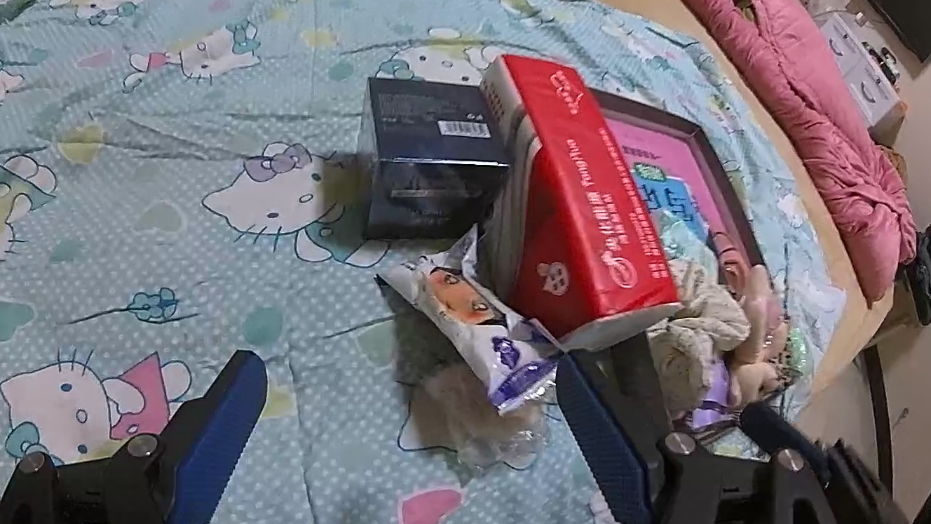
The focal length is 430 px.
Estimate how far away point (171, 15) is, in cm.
30.5
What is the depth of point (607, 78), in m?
0.444
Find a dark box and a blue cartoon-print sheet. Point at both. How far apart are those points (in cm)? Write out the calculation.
Dark box: pixel (432, 149), depth ≈ 22.7 cm
Blue cartoon-print sheet: pixel (109, 175), depth ≈ 22.5 cm
Offset in the image plane ≈ 20.7 cm
Depth offset = 22.7 − 22.5 = 0.2 cm
Total distance = √(offset in the image plane² + depth offset²) = √(20.7² + 0.2²) = 20.7 cm
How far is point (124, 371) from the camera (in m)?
0.180
